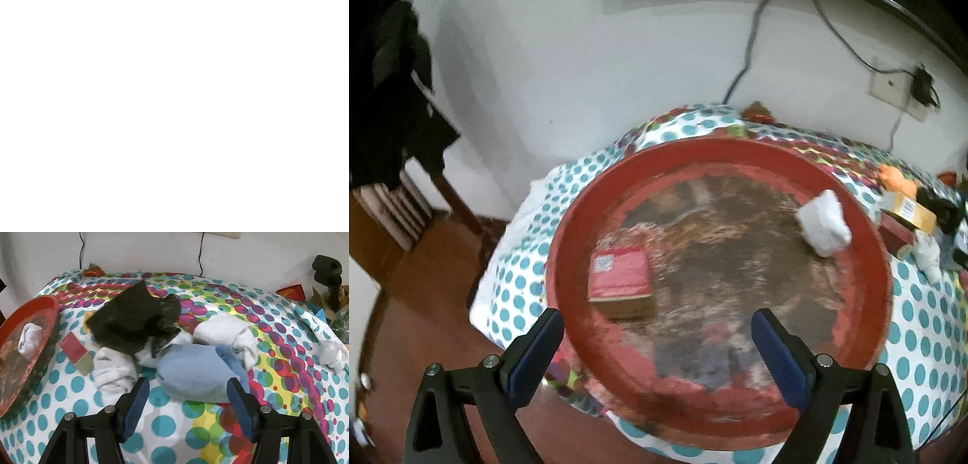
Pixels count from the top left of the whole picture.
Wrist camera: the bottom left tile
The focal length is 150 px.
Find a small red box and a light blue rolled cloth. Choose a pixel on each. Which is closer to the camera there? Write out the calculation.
Small red box: pixel (77, 351), depth: about 15.1 cm
Light blue rolled cloth: pixel (197, 373), depth: about 13.0 cm
Comparison: 13.0 < 15.1
Closer to the camera: light blue rolled cloth
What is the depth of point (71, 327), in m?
0.216
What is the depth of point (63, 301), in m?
0.268
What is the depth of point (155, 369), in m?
0.178
